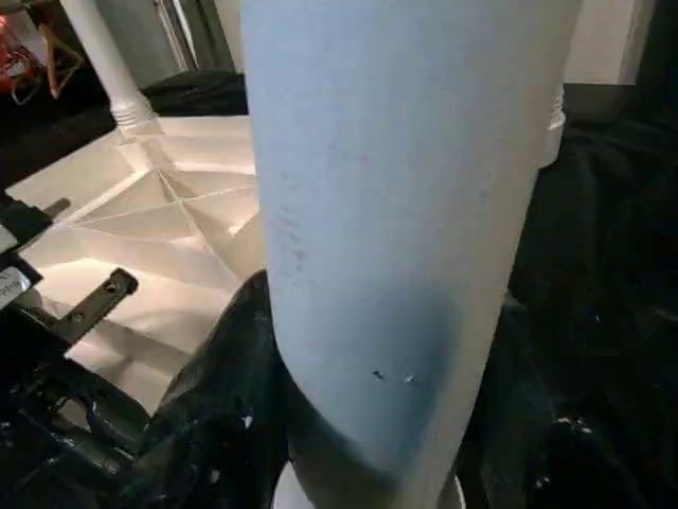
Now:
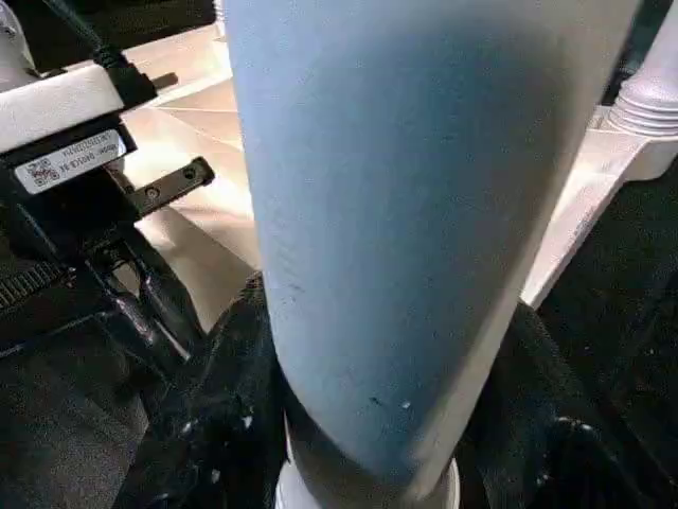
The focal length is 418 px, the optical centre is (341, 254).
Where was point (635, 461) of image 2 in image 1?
on the gripper
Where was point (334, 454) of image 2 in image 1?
on the gripper
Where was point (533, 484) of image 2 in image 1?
on the gripper
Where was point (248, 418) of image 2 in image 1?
on the gripper
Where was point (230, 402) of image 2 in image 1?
on the gripper
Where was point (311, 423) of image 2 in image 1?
on the gripper
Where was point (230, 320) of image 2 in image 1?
on the gripper
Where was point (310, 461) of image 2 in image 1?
on the gripper
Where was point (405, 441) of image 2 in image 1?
on the gripper
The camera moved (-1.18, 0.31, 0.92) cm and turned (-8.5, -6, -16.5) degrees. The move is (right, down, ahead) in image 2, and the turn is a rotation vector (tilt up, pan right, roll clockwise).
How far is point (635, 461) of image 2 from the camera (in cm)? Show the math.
Match in image 1: it moves with the camera, so can't triangulate
Depth by eye ≈ 5.3 cm
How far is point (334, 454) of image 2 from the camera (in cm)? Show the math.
Match in image 1: it moves with the camera, so can't triangulate
Depth by eye ≈ 7.6 cm
